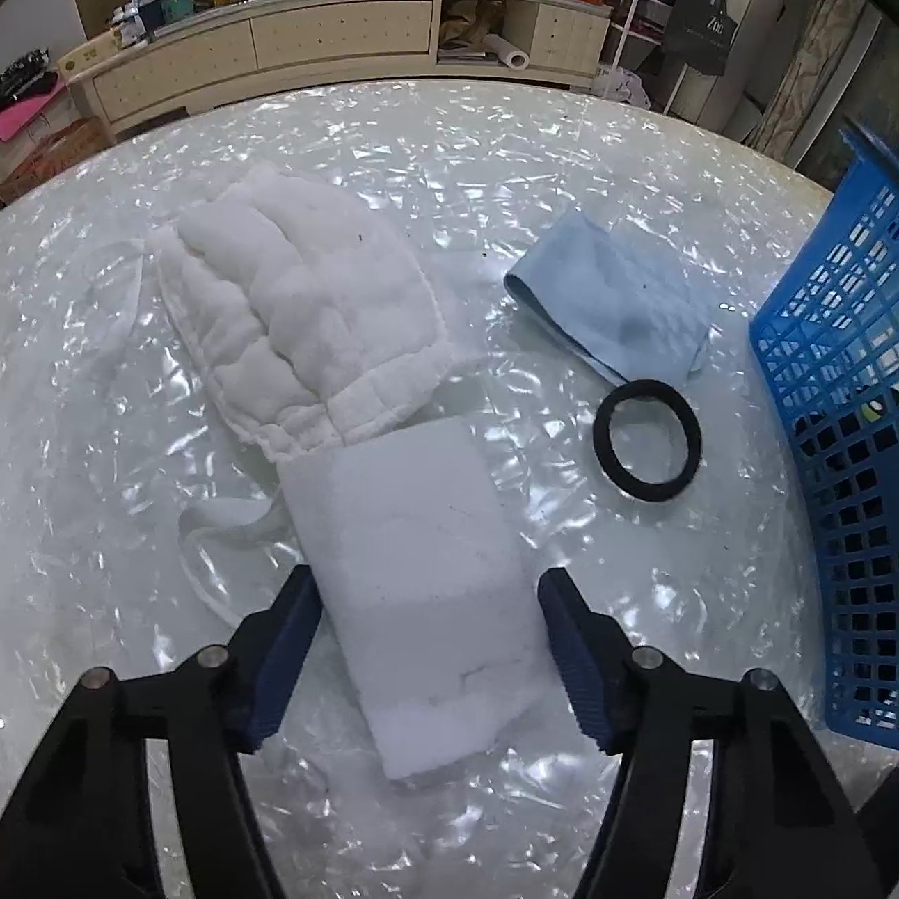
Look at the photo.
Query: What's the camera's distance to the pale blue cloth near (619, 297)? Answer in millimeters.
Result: Approximately 157 mm.
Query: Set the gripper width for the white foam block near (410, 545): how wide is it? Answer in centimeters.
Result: Best guess: 5.4 cm.
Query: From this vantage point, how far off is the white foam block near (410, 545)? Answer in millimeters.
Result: The depth is 111 mm.
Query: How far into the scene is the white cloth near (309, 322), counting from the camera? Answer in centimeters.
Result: The white cloth near (309, 322) sits about 12.9 cm away.
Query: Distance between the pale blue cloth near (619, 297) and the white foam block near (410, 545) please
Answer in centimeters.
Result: Estimated: 13.3 cm.
